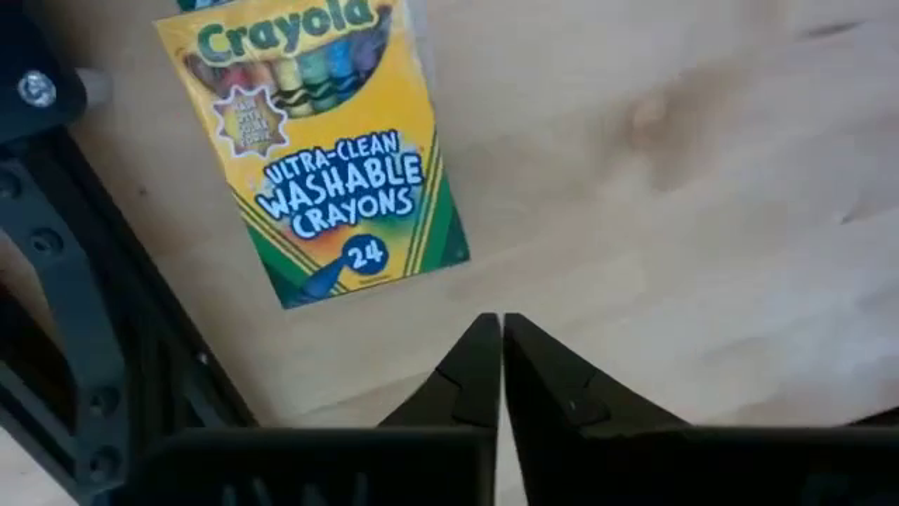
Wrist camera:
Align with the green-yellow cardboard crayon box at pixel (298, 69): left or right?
left

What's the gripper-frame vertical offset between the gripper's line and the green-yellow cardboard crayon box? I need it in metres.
up by 0.062 m

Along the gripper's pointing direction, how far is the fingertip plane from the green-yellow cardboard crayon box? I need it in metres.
0.047 m

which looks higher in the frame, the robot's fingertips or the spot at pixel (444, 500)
the robot's fingertips

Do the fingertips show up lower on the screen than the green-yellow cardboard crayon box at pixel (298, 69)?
yes

